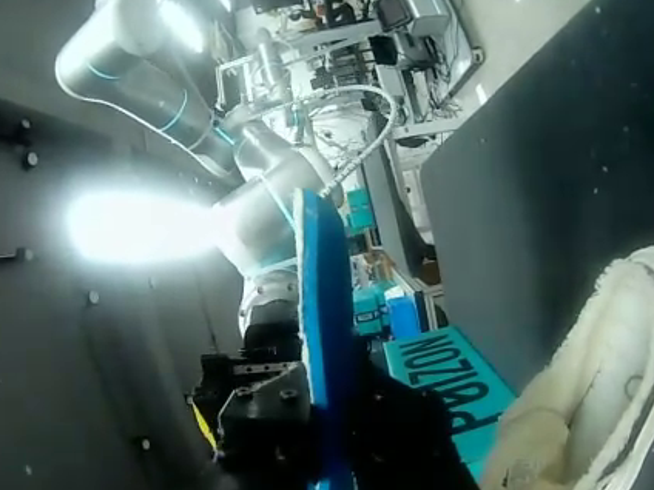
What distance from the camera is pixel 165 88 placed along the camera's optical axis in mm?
462

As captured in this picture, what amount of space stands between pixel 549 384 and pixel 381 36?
2.362 metres

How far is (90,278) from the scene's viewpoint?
169.8 cm

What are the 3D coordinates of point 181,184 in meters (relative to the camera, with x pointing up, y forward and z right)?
(0.576, 2.870, -1.403)

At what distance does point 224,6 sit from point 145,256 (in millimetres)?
3552

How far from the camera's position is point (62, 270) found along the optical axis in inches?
58.52

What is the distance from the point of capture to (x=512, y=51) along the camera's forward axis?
42.52 inches

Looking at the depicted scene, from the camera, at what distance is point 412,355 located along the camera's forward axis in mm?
553

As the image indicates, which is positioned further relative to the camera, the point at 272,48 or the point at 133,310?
the point at 133,310

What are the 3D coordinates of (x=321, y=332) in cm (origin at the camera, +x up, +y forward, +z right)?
(-2.3, 8.2, -0.1)

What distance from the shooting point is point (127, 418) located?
164.6 cm

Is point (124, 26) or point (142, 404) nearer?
point (124, 26)

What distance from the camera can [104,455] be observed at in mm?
1323

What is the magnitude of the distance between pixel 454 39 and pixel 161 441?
3280 mm

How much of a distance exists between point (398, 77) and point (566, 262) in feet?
9.250

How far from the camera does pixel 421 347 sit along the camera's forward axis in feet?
1.881

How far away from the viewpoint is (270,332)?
10.45 inches

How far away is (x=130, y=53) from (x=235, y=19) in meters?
4.690

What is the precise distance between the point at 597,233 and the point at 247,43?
485.7cm

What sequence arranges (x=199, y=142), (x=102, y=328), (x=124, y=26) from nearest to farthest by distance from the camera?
(x=124, y=26) < (x=199, y=142) < (x=102, y=328)

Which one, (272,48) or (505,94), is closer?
(505,94)

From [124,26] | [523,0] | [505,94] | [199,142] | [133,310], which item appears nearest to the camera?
[505,94]

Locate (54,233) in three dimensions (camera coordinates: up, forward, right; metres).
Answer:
(0.054, 1.462, -1.658)
